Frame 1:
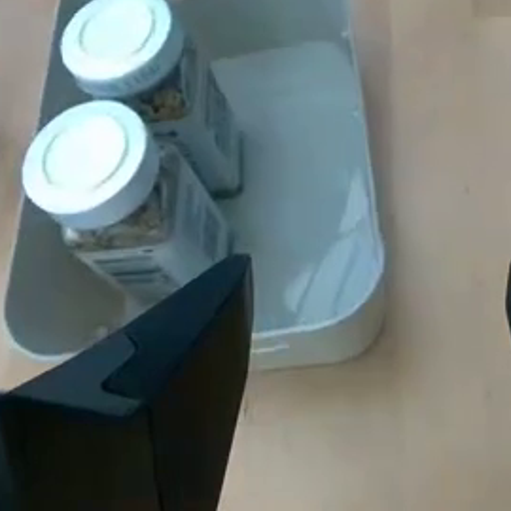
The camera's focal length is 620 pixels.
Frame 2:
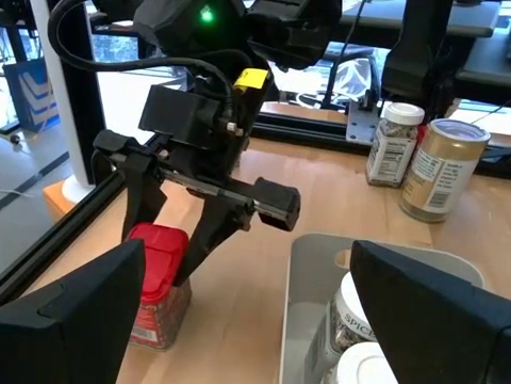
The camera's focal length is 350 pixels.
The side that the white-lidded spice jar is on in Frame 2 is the right.
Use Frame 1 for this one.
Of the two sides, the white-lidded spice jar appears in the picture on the left.
